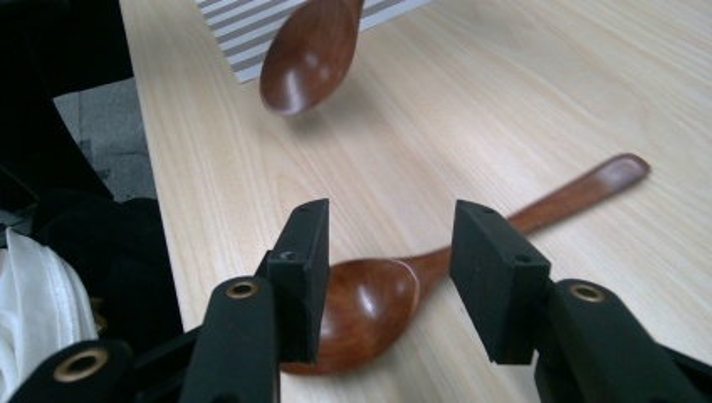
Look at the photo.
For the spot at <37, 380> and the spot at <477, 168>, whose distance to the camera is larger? the spot at <477, 168>
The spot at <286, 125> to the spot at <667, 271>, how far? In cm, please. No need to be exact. approximately 20 cm
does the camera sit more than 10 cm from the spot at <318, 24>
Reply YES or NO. YES
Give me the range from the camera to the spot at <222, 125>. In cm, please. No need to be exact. approximately 23 cm
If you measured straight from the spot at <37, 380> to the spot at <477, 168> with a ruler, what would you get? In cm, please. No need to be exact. approximately 17 cm
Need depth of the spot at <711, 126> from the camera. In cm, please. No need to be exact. approximately 18 cm
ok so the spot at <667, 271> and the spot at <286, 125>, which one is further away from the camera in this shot the spot at <286, 125>
